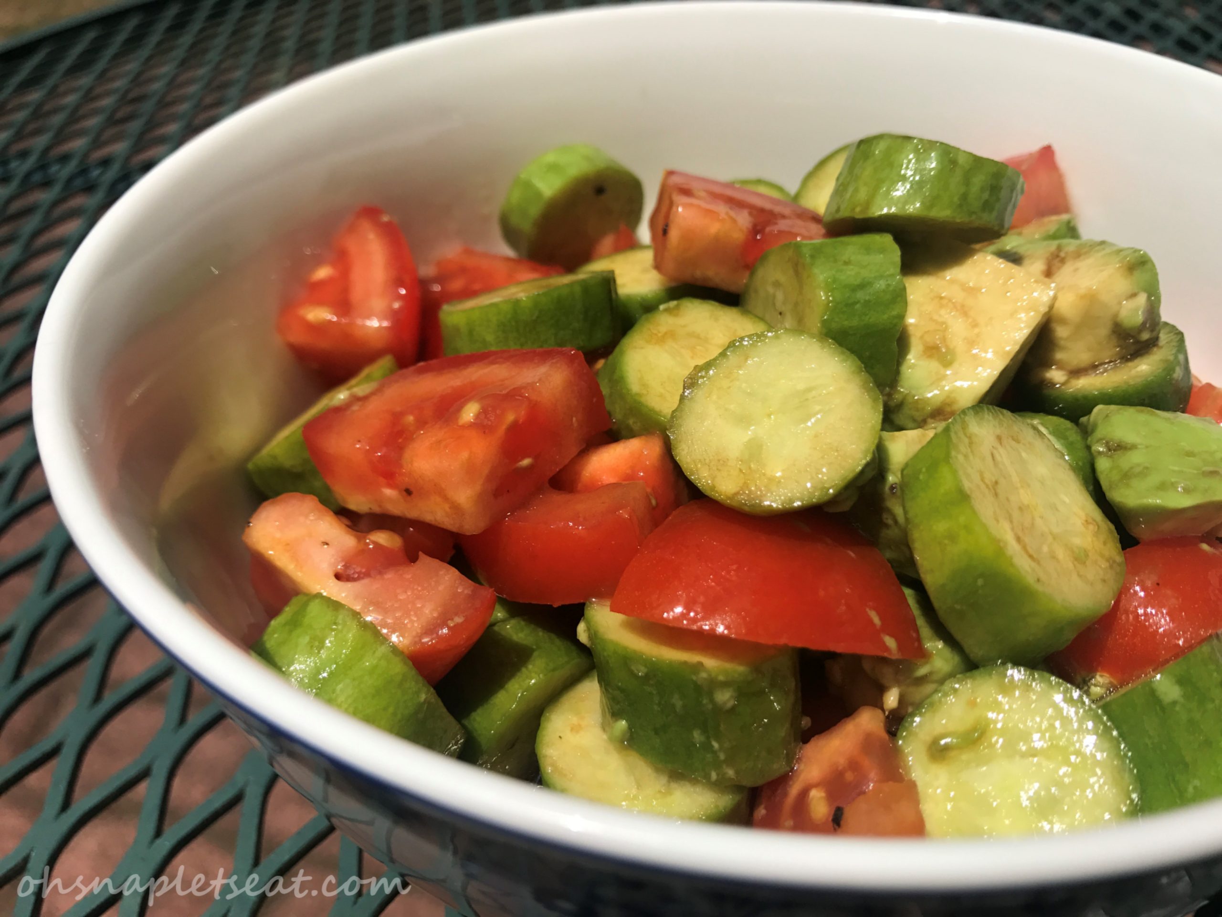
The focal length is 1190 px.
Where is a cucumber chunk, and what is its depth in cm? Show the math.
Pixel: (1008, 537)
Opposite edges: (952, 420), (1057, 647)
Size in the image = sqrt((1057 - 952)**2 + (647 - 420)**2) = 250 px
Actual size ~ 3.0 cm
Distance = focal length * actual size / size in the image = 1190 * 3.0 / 250 = 14.3 cm
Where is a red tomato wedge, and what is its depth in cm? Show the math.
Pixel: (458, 437)
Opposite edges: (321, 471), (600, 400)
Size in the image = sqrt((600 - 321)**2 + (471 - 400)**2) = 288 px
Actual size ~ 3.9 cm
Distance = focal length * actual size / size in the image = 1190 * 3.9 / 288 = 16.1 cm
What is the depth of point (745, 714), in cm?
13.7
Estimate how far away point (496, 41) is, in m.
0.217
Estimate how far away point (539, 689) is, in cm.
15.5
